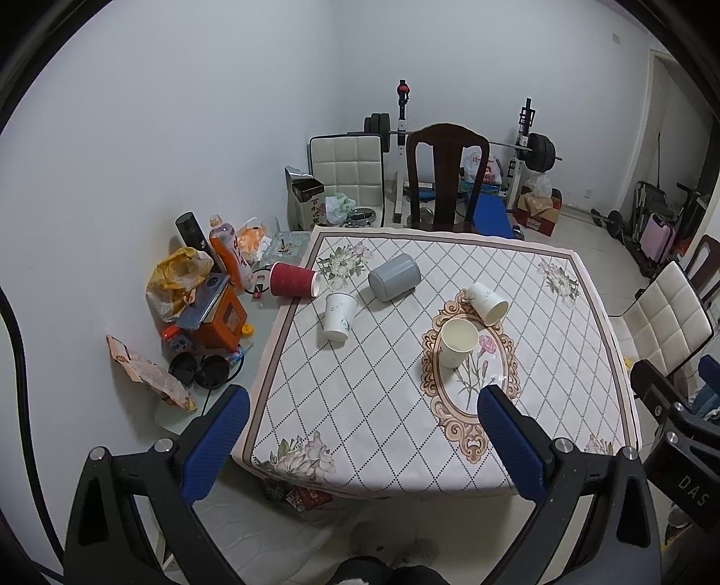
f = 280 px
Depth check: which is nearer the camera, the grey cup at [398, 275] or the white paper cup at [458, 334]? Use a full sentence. The nearer to the camera, of the grey cup at [398, 275] and the white paper cup at [458, 334], is the white paper cup.
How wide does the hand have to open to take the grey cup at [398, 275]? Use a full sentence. Width-wise, the grey cup at [398, 275] comes in at 78 millimeters.
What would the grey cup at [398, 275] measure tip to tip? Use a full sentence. At full length, the grey cup at [398, 275] measures close to 120 millimeters.
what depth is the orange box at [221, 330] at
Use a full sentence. The estimated depth of the orange box at [221, 330] from the camera is 539 millimeters.
